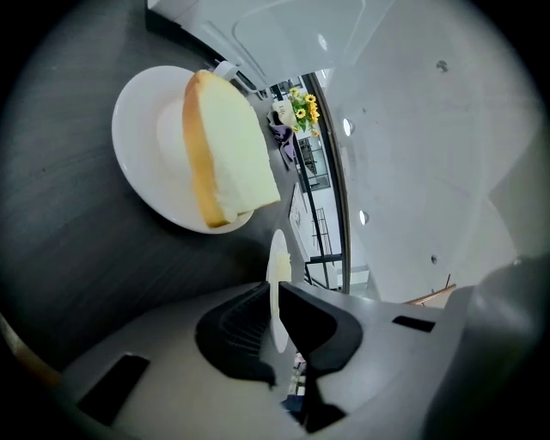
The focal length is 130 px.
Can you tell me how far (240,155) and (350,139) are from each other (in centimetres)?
624.5

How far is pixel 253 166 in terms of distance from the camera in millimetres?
110

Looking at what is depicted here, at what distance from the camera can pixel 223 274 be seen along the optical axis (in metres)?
0.099

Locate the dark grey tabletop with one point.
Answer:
(78,259)

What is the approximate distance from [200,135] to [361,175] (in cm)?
615.9

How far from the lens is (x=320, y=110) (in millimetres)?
569

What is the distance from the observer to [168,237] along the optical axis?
0.063 meters

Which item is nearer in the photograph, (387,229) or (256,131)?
(256,131)

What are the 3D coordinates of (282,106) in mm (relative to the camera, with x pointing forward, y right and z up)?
(412, 30, 439)

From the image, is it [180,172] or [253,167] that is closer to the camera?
[180,172]

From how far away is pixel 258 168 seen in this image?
0.119 m

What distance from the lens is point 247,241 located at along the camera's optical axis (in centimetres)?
14.3

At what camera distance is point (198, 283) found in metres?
0.075

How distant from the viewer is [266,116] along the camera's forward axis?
12.64 inches

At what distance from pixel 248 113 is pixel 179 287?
0.168m

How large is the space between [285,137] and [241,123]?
1.031 feet

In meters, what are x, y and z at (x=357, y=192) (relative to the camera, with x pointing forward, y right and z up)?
(5.185, 3.675, 1.209)

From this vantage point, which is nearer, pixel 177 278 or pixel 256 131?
pixel 177 278
